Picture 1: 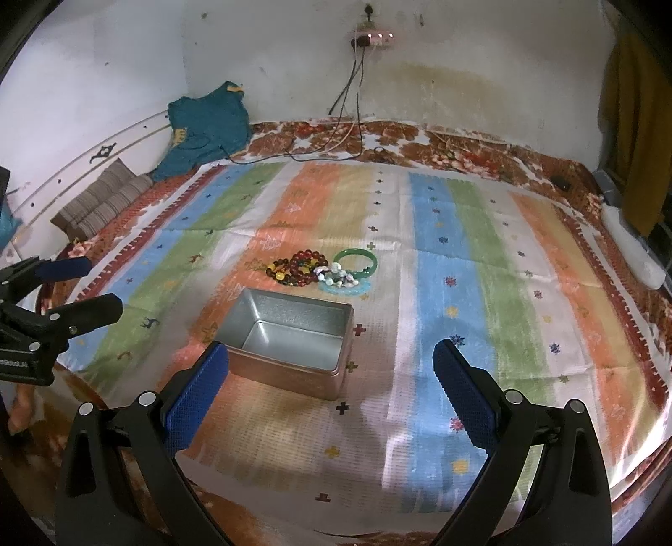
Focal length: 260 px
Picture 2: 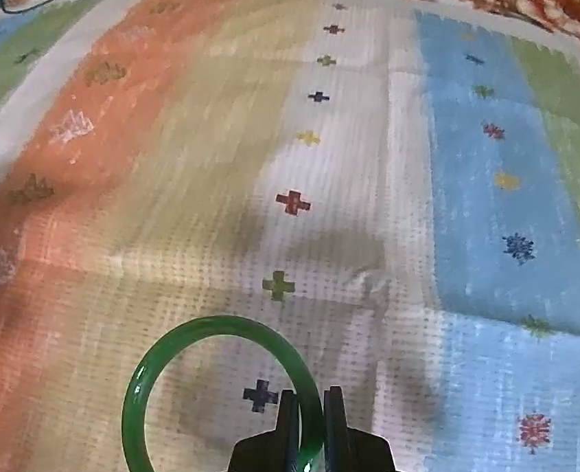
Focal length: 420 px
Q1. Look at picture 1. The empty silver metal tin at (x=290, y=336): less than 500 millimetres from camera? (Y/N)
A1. Y

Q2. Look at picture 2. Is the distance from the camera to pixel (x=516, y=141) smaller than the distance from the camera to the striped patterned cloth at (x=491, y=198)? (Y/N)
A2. N

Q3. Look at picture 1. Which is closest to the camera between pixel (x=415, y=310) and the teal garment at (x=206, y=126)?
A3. pixel (x=415, y=310)

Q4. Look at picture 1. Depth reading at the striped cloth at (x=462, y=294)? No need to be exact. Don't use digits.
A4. three hundred eighty-one millimetres

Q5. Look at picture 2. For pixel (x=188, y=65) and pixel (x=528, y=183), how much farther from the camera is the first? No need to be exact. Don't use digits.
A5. sixty-nine millimetres

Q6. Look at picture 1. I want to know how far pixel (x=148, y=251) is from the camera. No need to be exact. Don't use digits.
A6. four hundred seventy-seven millimetres

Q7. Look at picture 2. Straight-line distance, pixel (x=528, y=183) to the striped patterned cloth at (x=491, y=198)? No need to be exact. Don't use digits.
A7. forty-three millimetres

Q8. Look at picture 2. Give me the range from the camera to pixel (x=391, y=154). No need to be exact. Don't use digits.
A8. two hundred seventy-eight millimetres

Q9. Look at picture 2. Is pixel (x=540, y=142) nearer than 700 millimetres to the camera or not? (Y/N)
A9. Y

